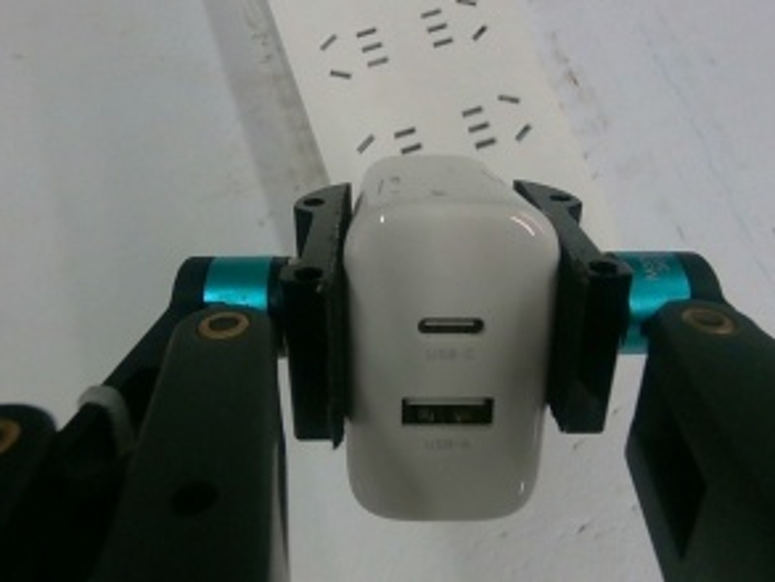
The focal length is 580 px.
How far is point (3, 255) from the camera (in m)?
0.22
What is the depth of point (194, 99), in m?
0.23
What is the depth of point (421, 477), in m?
0.10
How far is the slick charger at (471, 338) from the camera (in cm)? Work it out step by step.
Actual size ≈ 3.2 cm
Edge pixels: (353, 338), (548, 338)
Apparent size = 548 - 353 = 195 px
Distance from the camera = focal length × actual size / apparent size = 580 × 3.2 / 195 = 9.5 cm
